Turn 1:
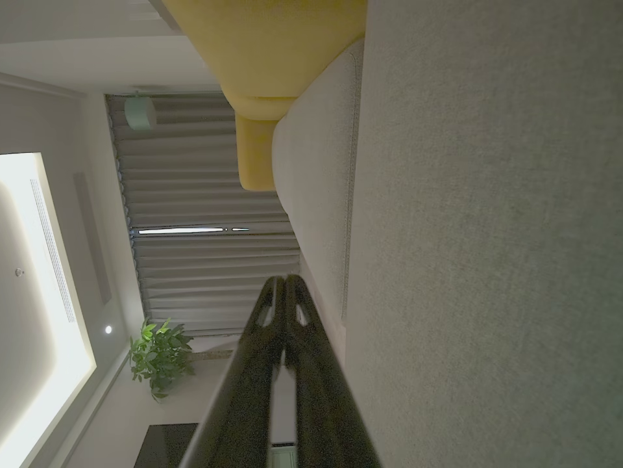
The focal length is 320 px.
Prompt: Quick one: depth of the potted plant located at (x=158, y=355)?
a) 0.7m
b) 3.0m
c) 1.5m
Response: b

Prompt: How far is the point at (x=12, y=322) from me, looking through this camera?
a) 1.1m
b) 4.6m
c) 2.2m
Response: c

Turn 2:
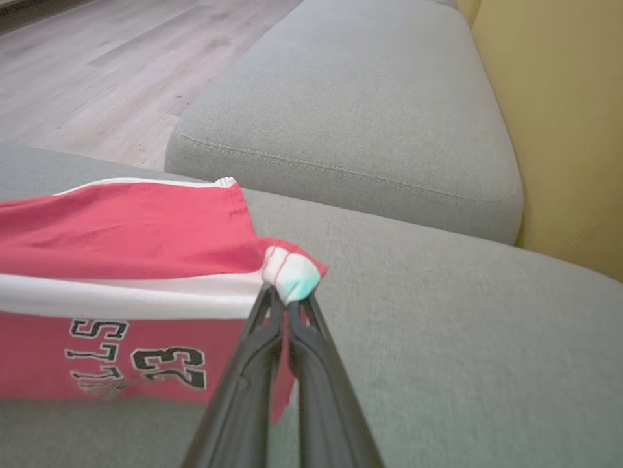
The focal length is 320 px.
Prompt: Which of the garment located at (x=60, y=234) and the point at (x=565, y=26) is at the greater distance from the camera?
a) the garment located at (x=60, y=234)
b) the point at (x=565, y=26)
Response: b

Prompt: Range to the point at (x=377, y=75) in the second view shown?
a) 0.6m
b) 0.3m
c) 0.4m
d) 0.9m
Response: a

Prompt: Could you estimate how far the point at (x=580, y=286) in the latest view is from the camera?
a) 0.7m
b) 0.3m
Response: b

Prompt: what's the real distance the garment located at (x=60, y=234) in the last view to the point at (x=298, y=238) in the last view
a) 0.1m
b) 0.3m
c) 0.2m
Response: c

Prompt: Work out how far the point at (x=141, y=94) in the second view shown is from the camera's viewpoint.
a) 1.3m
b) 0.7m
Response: a

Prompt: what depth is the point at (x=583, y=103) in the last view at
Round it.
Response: 0.4m

